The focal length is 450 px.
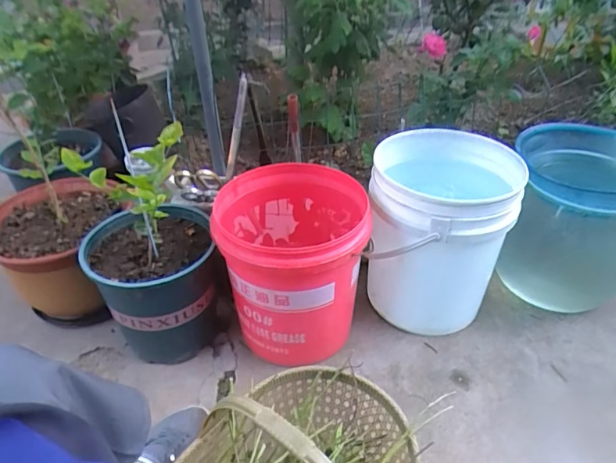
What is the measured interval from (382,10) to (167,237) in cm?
87.1

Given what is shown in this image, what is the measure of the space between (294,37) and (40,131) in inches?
31.19

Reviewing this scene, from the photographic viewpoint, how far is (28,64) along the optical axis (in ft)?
4.192

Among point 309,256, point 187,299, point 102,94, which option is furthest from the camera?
point 102,94

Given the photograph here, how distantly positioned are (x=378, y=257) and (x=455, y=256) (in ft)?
0.498

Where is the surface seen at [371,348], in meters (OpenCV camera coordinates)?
(0.141, 0.258, 1.002)

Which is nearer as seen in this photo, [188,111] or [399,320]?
[399,320]

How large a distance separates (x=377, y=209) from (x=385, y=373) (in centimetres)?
34.3

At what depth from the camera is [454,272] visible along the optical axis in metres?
0.890

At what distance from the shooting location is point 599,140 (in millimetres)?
1057

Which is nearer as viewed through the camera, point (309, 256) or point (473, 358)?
point (309, 256)

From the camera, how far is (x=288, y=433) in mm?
542

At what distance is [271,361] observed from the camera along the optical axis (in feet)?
3.123

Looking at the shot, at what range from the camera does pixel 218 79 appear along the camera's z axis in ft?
5.281

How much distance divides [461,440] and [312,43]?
1205mm

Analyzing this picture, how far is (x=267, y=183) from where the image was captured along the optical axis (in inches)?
38.22

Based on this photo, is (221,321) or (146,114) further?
(146,114)

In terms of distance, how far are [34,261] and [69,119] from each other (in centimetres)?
64.1

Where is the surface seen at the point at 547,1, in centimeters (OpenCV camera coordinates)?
(121.0, -115.9, 229.1)

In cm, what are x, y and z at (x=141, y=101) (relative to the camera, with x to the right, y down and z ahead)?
(-44.6, -34.9, 121.6)

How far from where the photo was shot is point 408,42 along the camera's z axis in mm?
2152

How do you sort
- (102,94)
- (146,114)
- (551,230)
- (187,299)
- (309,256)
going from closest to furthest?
(309,256), (187,299), (551,230), (146,114), (102,94)

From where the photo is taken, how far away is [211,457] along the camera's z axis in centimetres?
70.9
